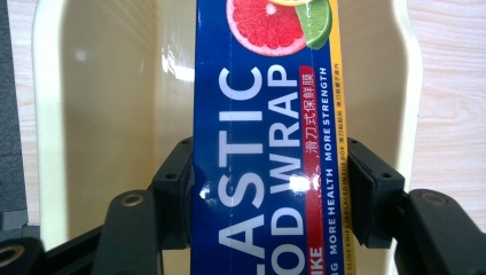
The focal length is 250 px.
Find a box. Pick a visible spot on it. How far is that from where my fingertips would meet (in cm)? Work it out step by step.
Where the fingertips would meet: at (264, 154), depth: about 11.4 cm
Box: at (272, 203), depth: about 8.2 cm
Ahead = object depth - fingertip depth = 8.2 - 11.4 = -3.2 cm
Right of the fingertips: about 0.0 cm
Down from the fingertips: about 1.4 cm
Distance = sqrt(ahead^2 + right^2 + down^2) = sqrt((-3.2)^2 + 0.0^2 + 1.4^2) = 3.5 cm
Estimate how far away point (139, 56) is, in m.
0.194
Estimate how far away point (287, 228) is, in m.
0.081
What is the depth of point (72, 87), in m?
0.105
